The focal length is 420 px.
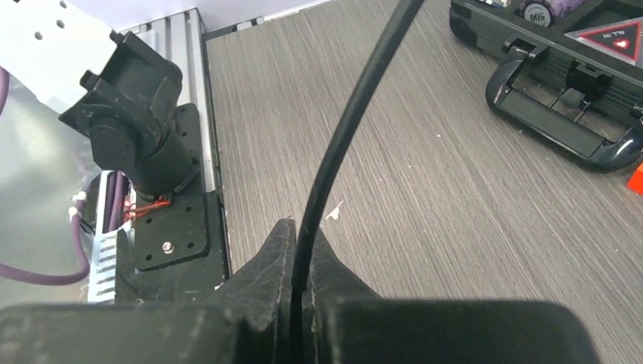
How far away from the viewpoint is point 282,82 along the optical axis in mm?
492

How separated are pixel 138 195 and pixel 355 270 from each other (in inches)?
8.96

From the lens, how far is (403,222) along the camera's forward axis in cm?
36.2

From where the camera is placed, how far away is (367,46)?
502 millimetres

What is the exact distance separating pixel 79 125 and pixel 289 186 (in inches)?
7.32

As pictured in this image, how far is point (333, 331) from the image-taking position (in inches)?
1.41

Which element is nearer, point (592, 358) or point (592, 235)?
point (592, 358)

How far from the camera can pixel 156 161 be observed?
36.6 centimetres

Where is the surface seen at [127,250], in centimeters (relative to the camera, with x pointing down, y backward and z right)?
(6.4, -38.4, -18.1)

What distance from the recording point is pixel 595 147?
0.345 meters

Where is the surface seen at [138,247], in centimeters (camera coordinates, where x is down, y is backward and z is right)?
(6.0, -38.1, -16.9)

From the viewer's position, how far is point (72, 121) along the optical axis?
31.5 centimetres

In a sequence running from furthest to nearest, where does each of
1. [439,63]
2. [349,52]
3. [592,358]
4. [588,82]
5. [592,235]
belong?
1. [349,52]
2. [439,63]
3. [588,82]
4. [592,235]
5. [592,358]

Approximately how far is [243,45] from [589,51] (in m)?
0.384

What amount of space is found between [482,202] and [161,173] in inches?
11.15

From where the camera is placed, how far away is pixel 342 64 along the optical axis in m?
0.490

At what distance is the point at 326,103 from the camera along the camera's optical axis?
45.8 centimetres

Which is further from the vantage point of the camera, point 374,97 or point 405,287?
point 374,97

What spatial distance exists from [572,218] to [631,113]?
0.313 ft

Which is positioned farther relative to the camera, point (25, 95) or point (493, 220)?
point (25, 95)

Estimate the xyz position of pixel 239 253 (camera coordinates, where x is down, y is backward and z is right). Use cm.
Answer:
(6.4, -37.1, -7.3)

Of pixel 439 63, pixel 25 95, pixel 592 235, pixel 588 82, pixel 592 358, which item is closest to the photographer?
pixel 592 358

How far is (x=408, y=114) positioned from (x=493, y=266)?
6.86 inches
